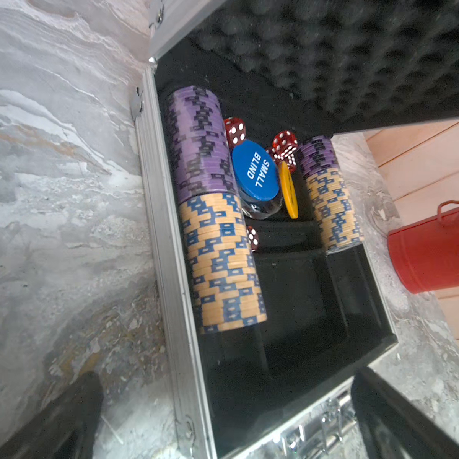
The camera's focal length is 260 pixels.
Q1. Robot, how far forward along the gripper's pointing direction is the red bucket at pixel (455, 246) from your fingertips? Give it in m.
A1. 0.200 meters.

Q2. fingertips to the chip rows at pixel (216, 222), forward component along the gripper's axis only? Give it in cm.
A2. Around 5.8 centimeters forward.

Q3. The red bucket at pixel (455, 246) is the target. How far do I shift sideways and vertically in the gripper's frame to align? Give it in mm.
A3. You'd move 267 millimeters right and 58 millimeters down.

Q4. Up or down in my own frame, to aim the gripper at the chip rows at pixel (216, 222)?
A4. Go up.

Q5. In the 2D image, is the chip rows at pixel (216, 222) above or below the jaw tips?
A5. In the 2D image, the chip rows at pixel (216, 222) is above the jaw tips.

